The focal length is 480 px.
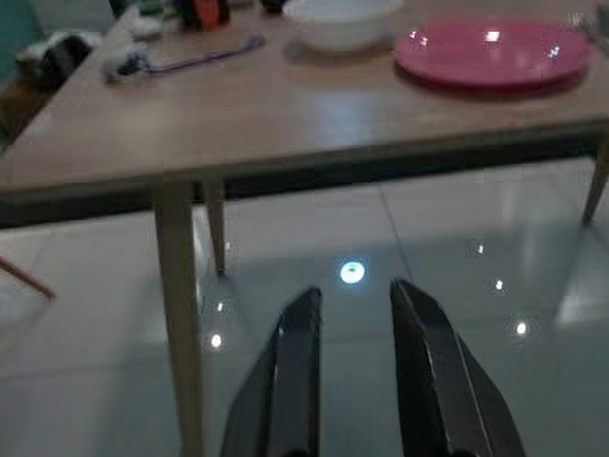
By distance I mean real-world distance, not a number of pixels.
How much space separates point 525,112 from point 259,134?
24.9 centimetres

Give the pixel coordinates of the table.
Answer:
[292, 111]

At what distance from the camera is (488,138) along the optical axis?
16.83 inches

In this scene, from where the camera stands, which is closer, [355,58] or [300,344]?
[300,344]

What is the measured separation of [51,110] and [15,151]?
0.093 meters

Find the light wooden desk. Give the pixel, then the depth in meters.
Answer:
[233, 111], 0.512 meters

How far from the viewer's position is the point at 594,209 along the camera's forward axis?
1.381m

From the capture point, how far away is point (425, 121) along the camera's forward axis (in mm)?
448

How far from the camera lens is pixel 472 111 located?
45.6 cm

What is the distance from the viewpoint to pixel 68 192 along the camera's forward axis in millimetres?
432

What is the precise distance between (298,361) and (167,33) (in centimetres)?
79.1

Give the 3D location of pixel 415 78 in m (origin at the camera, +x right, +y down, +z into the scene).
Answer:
(0.123, -0.166, 0.532)

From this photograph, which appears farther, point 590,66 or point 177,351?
point 177,351

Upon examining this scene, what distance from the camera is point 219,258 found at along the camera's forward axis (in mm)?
1322

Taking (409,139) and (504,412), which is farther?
(409,139)

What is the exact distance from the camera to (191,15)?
0.742 metres

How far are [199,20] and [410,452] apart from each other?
77.9 centimetres

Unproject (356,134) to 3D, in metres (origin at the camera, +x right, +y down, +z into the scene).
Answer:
(0.048, -0.086, 0.442)

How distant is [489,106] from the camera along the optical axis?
0.460 m
